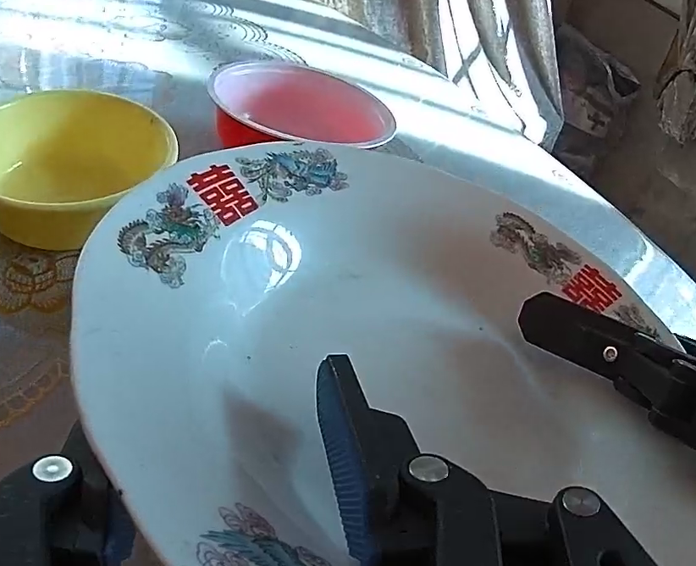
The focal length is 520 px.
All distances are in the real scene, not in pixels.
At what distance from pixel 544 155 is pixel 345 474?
490 millimetres

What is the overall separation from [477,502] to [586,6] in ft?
7.906

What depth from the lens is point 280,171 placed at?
0.582 feet

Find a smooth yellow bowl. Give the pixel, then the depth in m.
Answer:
(63, 165), 0.258 m

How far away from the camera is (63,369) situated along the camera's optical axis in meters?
0.182

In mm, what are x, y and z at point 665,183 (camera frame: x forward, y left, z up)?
(1807, -1313, 352)

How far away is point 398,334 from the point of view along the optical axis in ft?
0.586

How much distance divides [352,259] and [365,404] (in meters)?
0.088

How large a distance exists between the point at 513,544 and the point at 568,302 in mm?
114

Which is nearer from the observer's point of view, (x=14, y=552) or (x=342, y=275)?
(x=14, y=552)

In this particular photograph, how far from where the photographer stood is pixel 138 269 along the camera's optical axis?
11.9cm

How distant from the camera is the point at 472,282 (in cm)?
20.3

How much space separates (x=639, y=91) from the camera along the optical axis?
5.796 ft

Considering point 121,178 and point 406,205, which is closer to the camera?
point 406,205

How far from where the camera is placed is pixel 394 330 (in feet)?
0.585

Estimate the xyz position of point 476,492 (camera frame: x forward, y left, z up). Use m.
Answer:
(0.080, -0.022, -0.035)

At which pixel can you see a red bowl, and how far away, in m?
(301, 119), 0.343 m

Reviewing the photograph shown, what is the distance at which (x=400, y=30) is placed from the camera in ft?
3.226

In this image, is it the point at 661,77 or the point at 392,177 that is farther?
the point at 661,77

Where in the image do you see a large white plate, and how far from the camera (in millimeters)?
(330, 292), 174 millimeters
